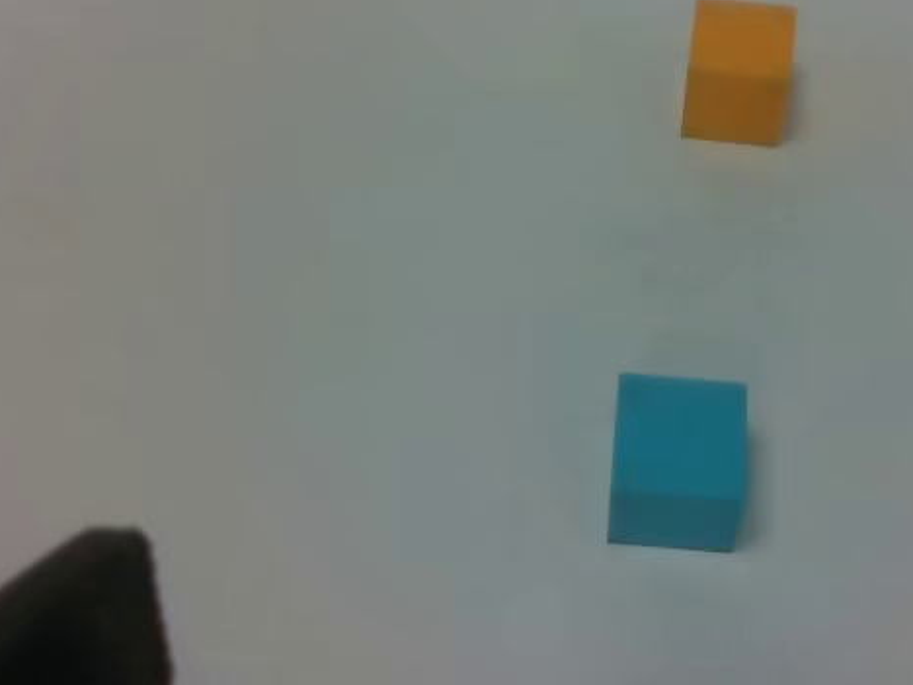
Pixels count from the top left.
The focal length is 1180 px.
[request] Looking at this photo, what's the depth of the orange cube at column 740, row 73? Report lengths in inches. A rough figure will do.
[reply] 18 inches
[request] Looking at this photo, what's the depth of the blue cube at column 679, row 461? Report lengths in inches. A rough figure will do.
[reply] 14 inches
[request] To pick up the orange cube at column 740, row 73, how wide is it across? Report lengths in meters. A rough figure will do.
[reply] 0.04 meters
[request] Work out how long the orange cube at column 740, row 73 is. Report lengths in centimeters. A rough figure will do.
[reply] 6 centimeters
